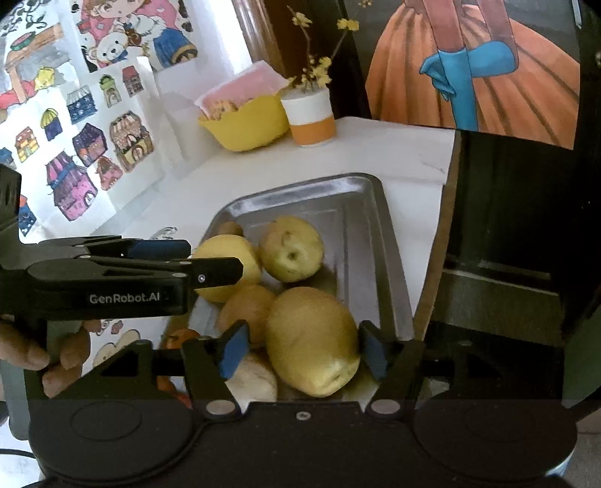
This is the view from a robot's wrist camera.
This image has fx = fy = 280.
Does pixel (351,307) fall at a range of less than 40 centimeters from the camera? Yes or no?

yes

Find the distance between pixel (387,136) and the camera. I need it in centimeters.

approx. 41.9 centimeters

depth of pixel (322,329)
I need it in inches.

approx. 4.8 inches

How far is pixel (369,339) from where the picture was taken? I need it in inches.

approx. 4.5 inches

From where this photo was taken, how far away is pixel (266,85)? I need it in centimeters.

approx. 45.7 centimeters

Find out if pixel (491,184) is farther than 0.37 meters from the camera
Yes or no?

yes

